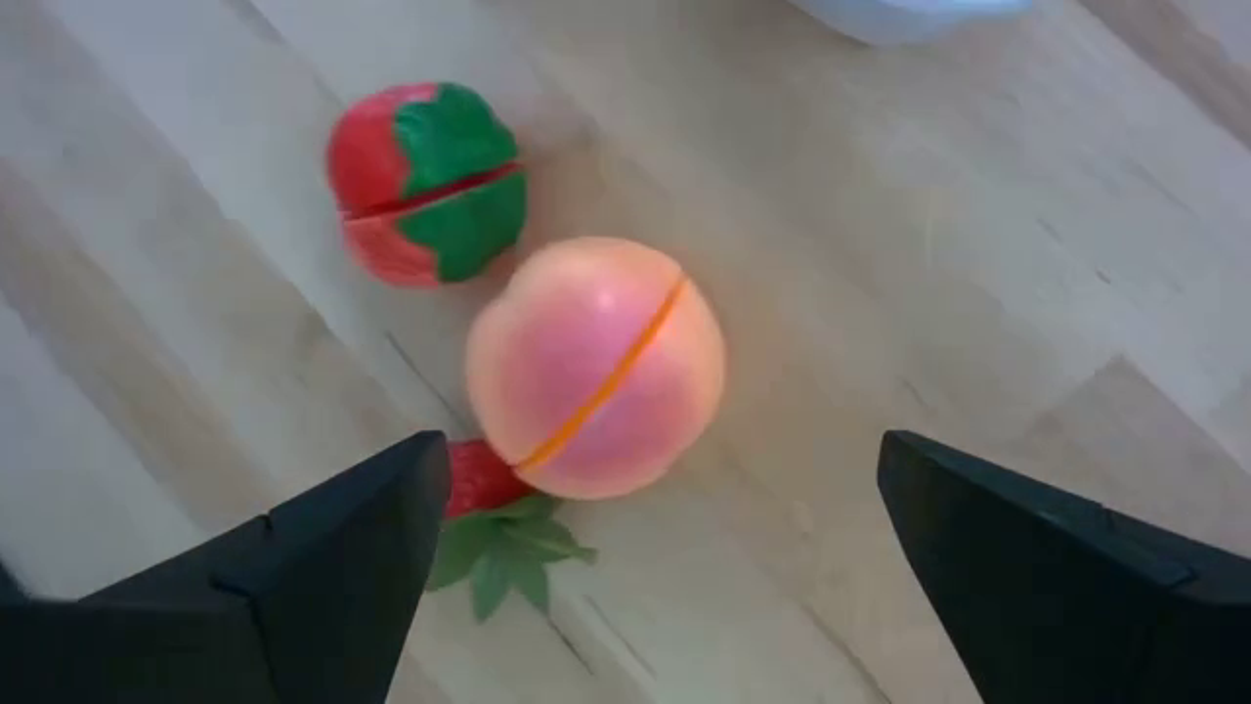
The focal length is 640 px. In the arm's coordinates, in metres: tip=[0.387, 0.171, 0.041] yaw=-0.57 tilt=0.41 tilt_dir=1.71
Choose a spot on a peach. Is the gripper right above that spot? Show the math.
Peach: pixel (595, 368)
Spot straight below the gripper: (697, 440)
Offset right in the image: about -0.016 m
Offset up in the image: about 0.015 m
Image right, in the arm's axes = (cos(yaw), sin(yaw)) = (cos(-0.57), sin(-0.57)) = (0.842, -0.540)
Image up, in the arm's axes = (-sin(yaw), cos(yaw)) = (0.540, 0.842)
Move = offset right * image right + offset up * image up = -0.016 * (0.842, -0.540) + 0.015 * (0.540, 0.842) = (-0.005, 0.021) m
Goal = tip + move = (0.387, 0.171) + (-0.005, 0.021) = (0.382, 0.192) m
Distance to move = sqrt((-0.005)^2 + 0.021^2) = 0.022 m
Lined up (within 0.02 m)? 0.022 >= 0.02, so no
